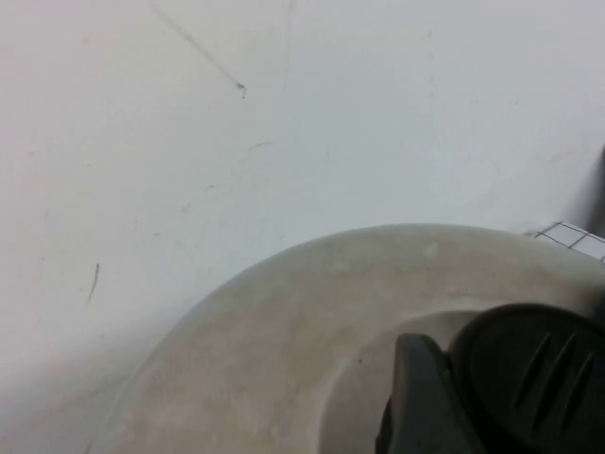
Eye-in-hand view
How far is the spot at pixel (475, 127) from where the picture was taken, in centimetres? approximately 53.6cm
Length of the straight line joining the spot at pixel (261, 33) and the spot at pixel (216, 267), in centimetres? approximately 15.6cm
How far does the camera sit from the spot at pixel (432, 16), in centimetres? approximately 43.2cm
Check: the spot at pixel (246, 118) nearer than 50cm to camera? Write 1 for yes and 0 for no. 1
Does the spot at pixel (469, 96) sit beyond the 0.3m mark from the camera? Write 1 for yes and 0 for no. 1
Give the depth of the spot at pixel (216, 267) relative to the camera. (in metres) approximately 0.394m
